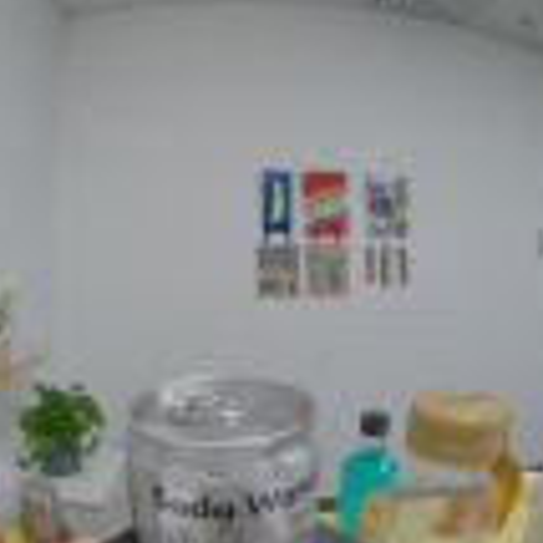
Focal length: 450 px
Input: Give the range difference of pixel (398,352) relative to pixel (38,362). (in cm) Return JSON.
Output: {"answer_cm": 68}
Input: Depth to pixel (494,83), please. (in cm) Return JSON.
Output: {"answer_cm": 205}
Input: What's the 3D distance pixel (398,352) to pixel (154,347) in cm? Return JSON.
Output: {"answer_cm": 113}
